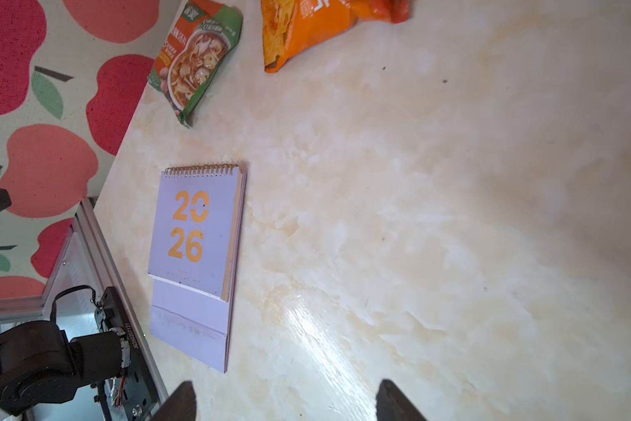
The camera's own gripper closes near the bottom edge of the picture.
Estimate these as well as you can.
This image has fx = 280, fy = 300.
Prompt: Find the left/right offset of the green packet at x=205, y=34 relative to the tips of the gripper. No need to be exact. Don't use digits.
Response: Ten centimetres left.

Prompt: gap between jaw tips and the orange snack packet at x=299, y=22? No need to be exact. Don't use digits.
Response: Twenty-eight centimetres.

Prompt: Is the green packet at x=205, y=34 still farther away than 20 centimetres along the line the tool tip is pointing?
Response: Yep.

